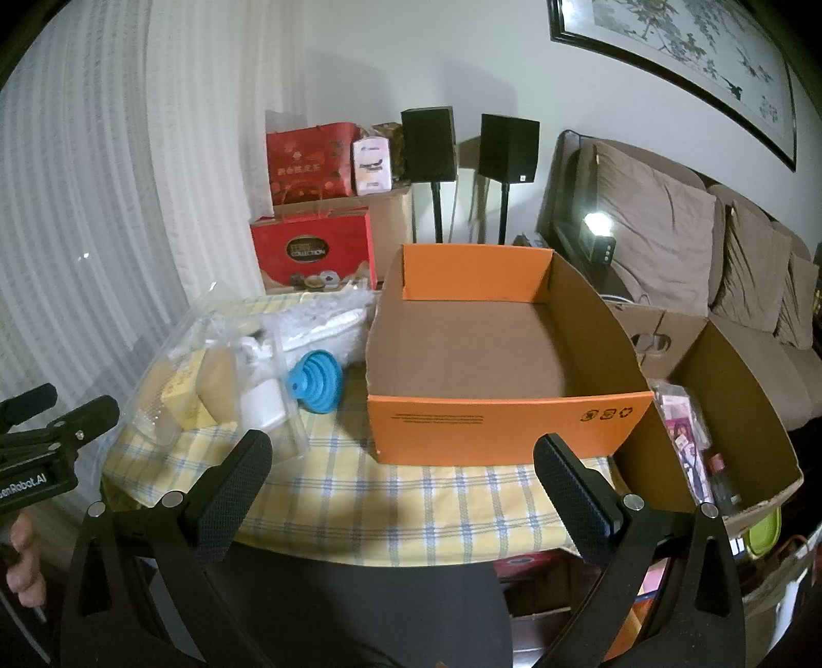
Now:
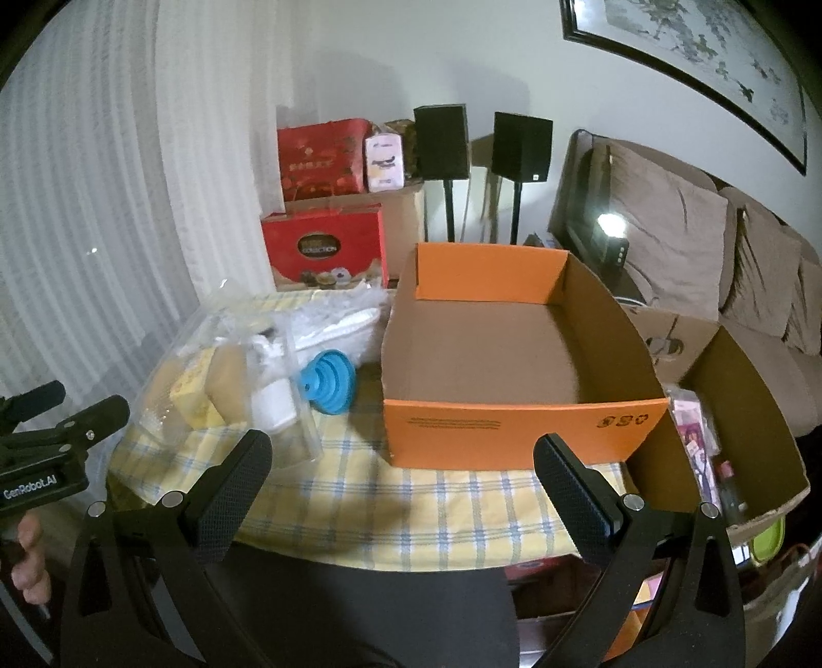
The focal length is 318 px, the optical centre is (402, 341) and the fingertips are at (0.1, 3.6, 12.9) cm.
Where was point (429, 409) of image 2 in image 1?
[413, 405]
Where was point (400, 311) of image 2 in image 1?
[386, 311]
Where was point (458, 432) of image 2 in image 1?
[441, 427]
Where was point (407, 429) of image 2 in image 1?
[392, 425]
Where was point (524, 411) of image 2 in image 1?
[507, 405]
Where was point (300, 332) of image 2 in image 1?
[289, 333]
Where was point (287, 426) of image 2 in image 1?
[276, 426]
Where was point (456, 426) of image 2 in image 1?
[440, 421]
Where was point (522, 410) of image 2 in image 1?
[505, 404]
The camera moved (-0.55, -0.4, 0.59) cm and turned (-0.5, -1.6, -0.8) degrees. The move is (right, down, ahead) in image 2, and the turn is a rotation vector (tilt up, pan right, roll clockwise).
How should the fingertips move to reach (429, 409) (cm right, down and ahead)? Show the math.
Match in image 1: (413, 405)
Lens distortion: small
Without the rotation = (413, 405) rotated by (0.5, 1.6, 0.8) degrees = (421, 402)
Shift in x = 421 − 429 = -8 px, too small to triangulate
Depth ≈ 20.6 cm
Right of the camera = (x − centre x) × depth ÷ focal length = (429 − 402) × 20.6 ÷ 318 = 1.7 cm
Down from the camera = (y − centre y) × depth ÷ focal length = (409 − 341) × 20.6 ÷ 318 = 4.4 cm
Offset = (right, down, depth) − fingertips = (1.7, 4.4, 20.6) − (0.1, 3.6, 12.9) = (1.6, 0.8, 7.7) cm
Between the fingers? no
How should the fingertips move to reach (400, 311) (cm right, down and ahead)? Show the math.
Match in image 1: (386, 311)
Lens distortion: small
Without the rotation = (386, 311) rotated by (0.5, 1.6, 0.8) degrees = (395, 308)
Shift in x = 395 − 400 = -5 px, too small to triangulate
Depth ≈ 34.0 cm
Right of the camera = (x − centre x) × depth ÷ focal length = (400 − 402) × 34.0 ÷ 318 = -0.2 cm
Down from the camera = (y − centre y) × depth ÷ focal length = (311 − 341) × 34.0 ÷ 318 = -3.2 cm
Offset = (right, down, depth) − fingertips = (-0.2, -3.2, 34.0) − (0.1, 3.6, 12.9) = (-0.3, -6.8, 21.1) cm
Between the fingers? no
